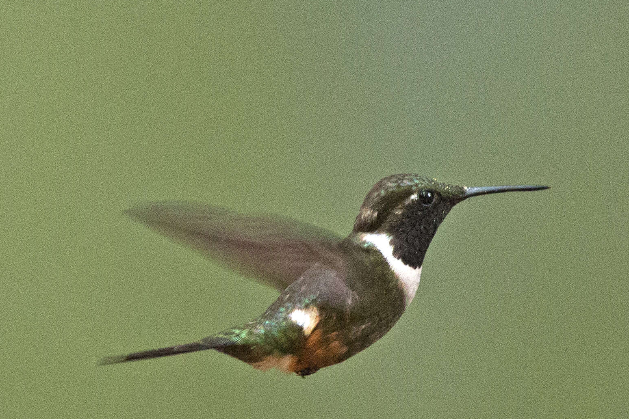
Find the depth of the hummingbird @ column 316, row 272.
(a) 31.8 centimeters
(b) 18.7 centimeters
(b) 18.7 centimeters
What depth does the camera see point column 393, row 266 at?
(a) 18.6 centimeters
(b) 27.6 centimeters
(a) 18.6 centimeters
Point column 343, row 278 — depth?
(a) 32.3 centimeters
(b) 18.3 centimeters
(b) 18.3 centimeters
How long would a straight line from point column 393, row 266 to the hummingbird @ column 316, row 272 be?
1.2 centimeters
What distance separates point column 371, row 279 from the camera?
(a) 27.8 centimeters
(b) 41.9 centimeters
(c) 18.4 centimeters
(c) 18.4 centimeters
From the viewpoint of this shot, is point column 295, row 340 under 8 centimeters away?
(a) Yes
(b) No
(b) No
I'd like to know the distance between point column 343, row 278 and point column 295, row 340.
1.3 centimeters
